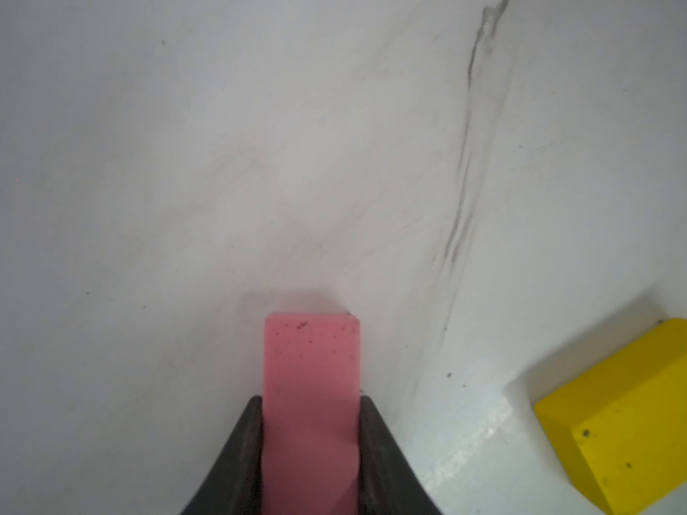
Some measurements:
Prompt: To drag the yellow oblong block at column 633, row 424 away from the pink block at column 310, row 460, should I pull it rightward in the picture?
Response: Yes

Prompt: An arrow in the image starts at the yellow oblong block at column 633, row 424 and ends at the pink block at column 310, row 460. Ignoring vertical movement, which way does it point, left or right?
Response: Left

